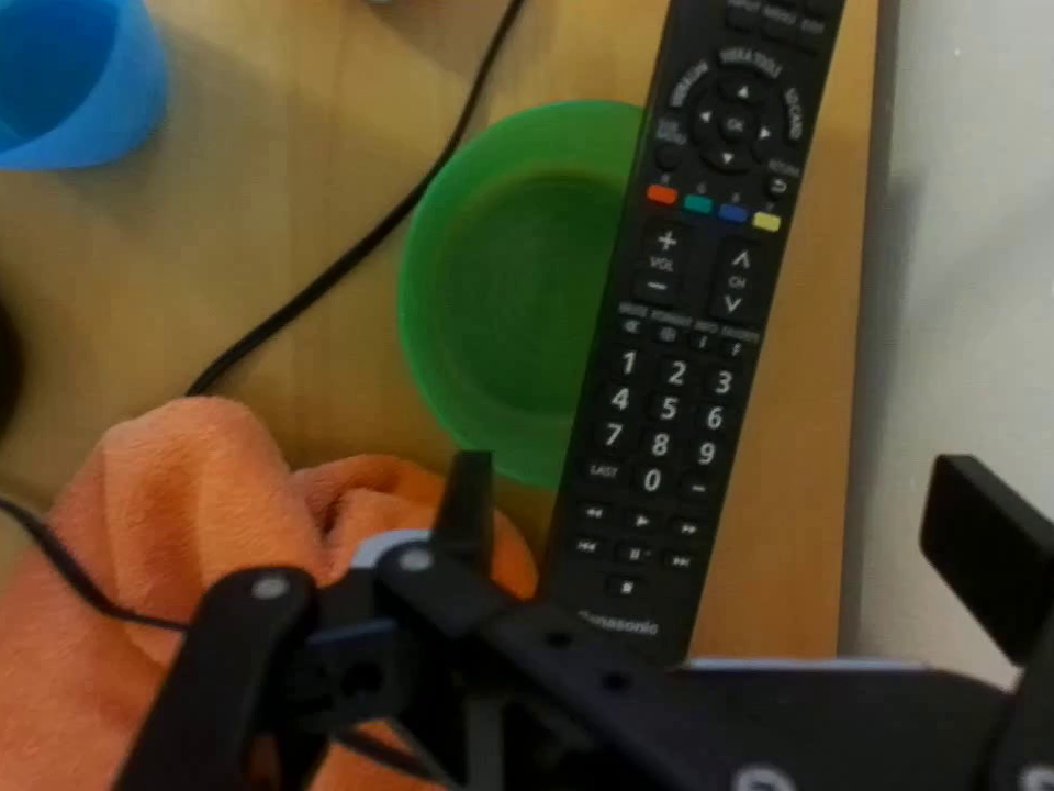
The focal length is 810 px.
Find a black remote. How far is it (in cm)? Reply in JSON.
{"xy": [715, 288], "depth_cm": 23.0}
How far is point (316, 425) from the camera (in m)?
0.281
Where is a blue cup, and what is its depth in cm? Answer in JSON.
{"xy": [2, 68], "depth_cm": 24.2}
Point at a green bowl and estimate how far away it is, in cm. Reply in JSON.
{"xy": [530, 265], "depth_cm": 28.9}
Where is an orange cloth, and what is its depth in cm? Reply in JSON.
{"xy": [179, 552], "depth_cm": 24.2}
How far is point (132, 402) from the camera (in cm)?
26.7
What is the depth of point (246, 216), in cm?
26.7
